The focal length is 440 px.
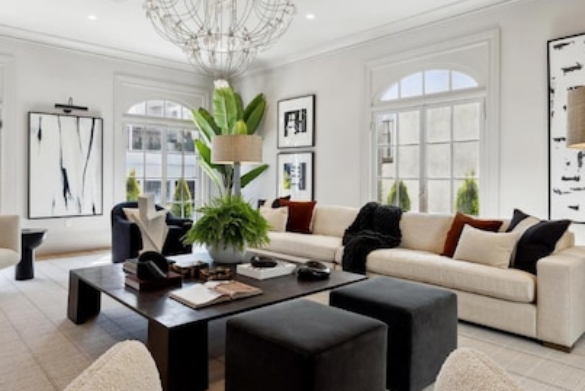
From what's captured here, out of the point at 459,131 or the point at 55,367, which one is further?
the point at 459,131

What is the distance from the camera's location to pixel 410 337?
7.56ft

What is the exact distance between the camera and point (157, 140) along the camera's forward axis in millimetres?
6864

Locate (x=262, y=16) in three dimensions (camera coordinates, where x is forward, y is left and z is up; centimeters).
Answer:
(482, 35, 200)

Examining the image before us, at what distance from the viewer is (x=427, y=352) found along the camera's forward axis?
7.91 ft

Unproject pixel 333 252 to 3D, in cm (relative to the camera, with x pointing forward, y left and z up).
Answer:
(440, -39, -56)

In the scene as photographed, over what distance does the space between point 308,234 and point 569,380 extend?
2.99 meters

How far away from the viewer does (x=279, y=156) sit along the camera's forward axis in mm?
6893

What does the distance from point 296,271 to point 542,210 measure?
2.71m

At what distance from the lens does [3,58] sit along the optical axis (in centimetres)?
532

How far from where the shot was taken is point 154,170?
685cm

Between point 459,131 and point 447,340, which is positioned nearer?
point 447,340

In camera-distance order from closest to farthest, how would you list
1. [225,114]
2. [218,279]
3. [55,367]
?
[55,367] → [218,279] → [225,114]

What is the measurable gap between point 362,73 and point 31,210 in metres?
4.73

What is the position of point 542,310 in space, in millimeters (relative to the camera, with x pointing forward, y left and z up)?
(2995, -1646, -758)

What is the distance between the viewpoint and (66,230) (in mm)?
5928

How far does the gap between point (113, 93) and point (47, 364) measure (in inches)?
186

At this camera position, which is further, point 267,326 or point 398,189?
point 398,189

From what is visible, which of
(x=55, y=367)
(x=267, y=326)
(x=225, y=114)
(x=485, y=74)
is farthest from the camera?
(x=225, y=114)

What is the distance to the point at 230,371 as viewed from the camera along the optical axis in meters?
2.04

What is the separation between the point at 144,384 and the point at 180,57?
6.46 metres

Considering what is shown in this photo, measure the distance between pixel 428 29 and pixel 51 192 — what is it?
525 cm

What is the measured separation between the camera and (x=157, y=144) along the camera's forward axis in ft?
22.5
